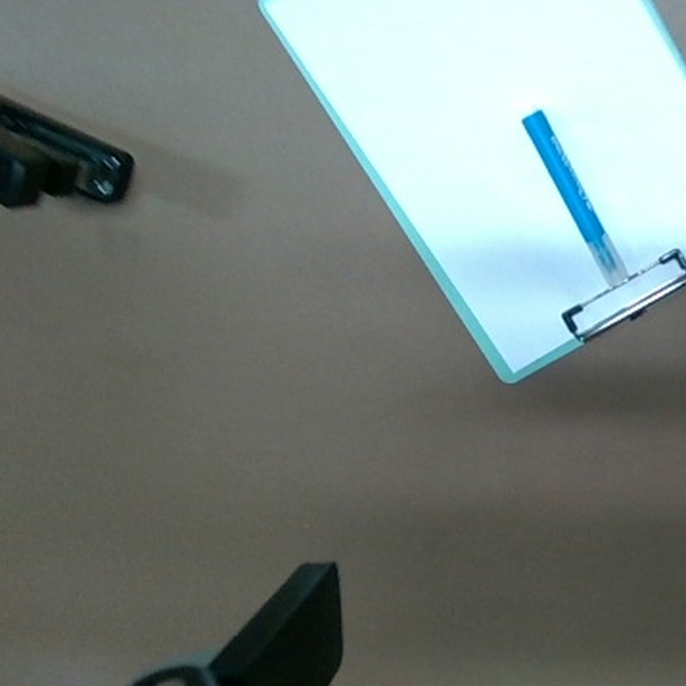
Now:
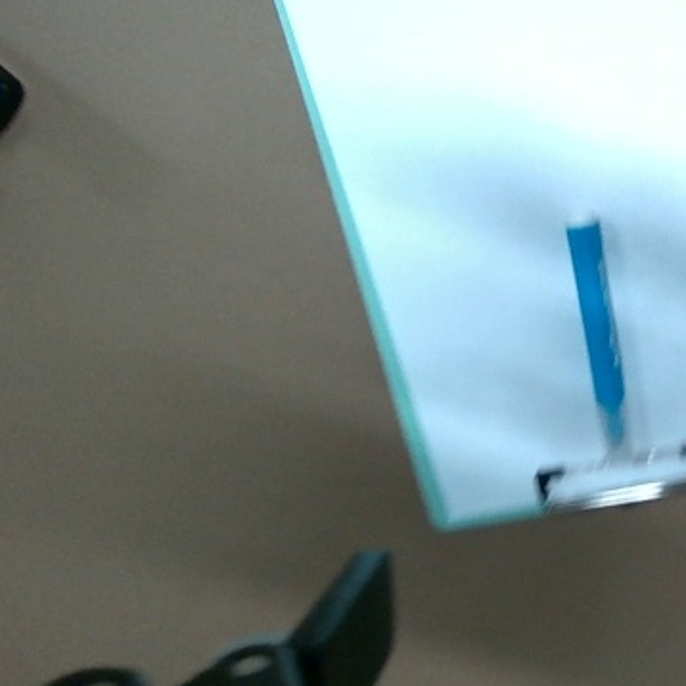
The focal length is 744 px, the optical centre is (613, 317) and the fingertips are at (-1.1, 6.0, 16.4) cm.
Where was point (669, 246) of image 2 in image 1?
[599, 112]
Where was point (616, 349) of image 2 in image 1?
[585, 196]
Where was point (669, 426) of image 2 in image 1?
[646, 247]
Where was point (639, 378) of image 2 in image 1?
[611, 215]
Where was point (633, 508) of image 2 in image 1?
[643, 319]
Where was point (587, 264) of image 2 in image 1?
[543, 140]
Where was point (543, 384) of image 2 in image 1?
[545, 248]
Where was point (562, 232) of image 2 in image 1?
[519, 125]
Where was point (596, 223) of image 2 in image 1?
[540, 110]
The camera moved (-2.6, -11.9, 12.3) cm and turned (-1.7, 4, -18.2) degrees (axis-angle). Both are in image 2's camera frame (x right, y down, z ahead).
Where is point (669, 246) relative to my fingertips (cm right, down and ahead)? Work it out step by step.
Match in image 1: (599, 112)
Lens distortion: small
Without the rotation = (599, 112) rotated by (1.7, -4, 18.2) degrees = (616, 86)
Disparity in y = 86 - 246 = -160 px
Pixels from centre = 86 - 317 = -231 px
Depth = (focal length * move down - pixels from centre * move ahead) / disparity = (744 * (-11.9) - (-231) * 12.3) / (-160) = (-8853.6 - (-2841.3)) / (-160) = -6012.3 / (-160) = 37.6 cm
Right of the camera = (x - centre x) * depth / focal length = (669 - 613) * 37.6 / 744 = 2.8 cm
Down from the camera = (y - centre y) * depth / focal length = (246 - 317) * 37.6 / 744 = -3.6 cm
From the fingertips = (right, down, depth) - fingertips = (2.8, -3.6, 37.6) - (-1.1, 6.0, 16.4) = (3.9, -9.6, 21.2) cm
Between the fingers? no
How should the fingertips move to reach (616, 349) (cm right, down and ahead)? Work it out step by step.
Match in image 1: (585, 196)
Lens distortion: small
Without the rotation = (585, 196) rotated by (1.7, -4, 18.2) degrees = (576, 162)
Disparity in y = 162 - 349 = -187 px
Pixels from centre = 162 - 317 = -155 px
Depth = (focal length * move down - pixels from centre * move ahead) / disparity = (744 * (-11.9) - (-155) * 12.3) / (-187) = (-8853.6 - (-1906.5)) / (-187) = -6947.1 / (-187) = 37.2 cm
Right of the camera = (x - centre x) * depth / focal length = (616 - 613) * 37.2 / 744 = 0.2 cm
Down from the camera = (y - centre y) * depth / focal length = (349 - 317) * 37.2 / 744 = 1.6 cm
From the fingertips = (right, down, depth) - fingertips = (0.2, 1.6, 37.2) - (-1.1, 6.0, 16.4) = (1.3, -4.4, 20.8) cm
Between the fingers? no
